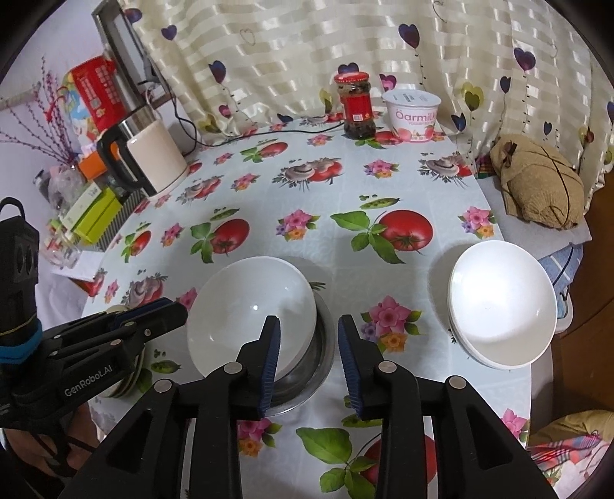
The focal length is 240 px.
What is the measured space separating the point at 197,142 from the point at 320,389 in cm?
73.1

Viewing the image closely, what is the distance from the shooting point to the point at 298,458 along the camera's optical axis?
154mm

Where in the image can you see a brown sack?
(541, 184)

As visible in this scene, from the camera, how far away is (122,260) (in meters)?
0.40

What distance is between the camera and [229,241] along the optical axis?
1.081ft

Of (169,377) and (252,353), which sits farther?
(169,377)

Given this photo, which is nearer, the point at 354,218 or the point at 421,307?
the point at 421,307

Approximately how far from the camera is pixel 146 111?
378 millimetres

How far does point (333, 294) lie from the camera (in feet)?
0.79

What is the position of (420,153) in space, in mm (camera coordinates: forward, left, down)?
(351, -202, -191)

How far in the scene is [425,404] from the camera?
2.41 inches

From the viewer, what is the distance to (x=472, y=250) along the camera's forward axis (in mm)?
162

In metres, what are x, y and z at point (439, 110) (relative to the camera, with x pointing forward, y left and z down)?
(0.386, -0.297, -0.336)

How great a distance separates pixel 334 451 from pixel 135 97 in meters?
0.97

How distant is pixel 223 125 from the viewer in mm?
568

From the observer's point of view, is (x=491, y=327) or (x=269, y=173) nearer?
(x=491, y=327)

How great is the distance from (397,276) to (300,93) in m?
0.49

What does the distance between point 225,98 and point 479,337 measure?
675mm
